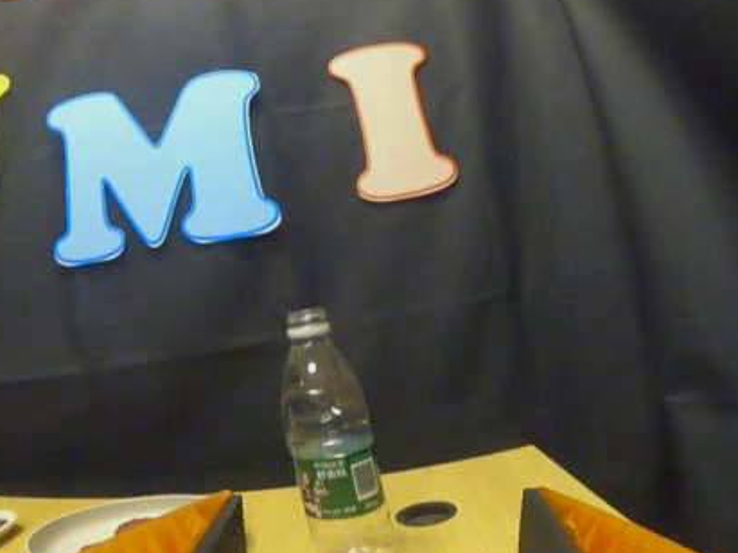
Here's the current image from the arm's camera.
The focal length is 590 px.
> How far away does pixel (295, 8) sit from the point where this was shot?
94.8 cm
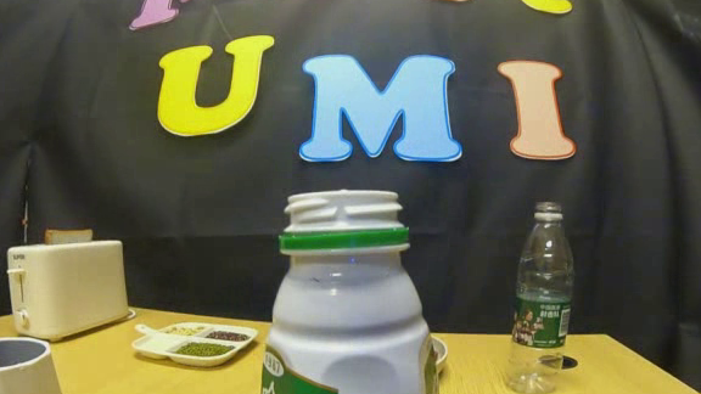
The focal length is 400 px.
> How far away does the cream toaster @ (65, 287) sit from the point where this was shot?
54.4 cm
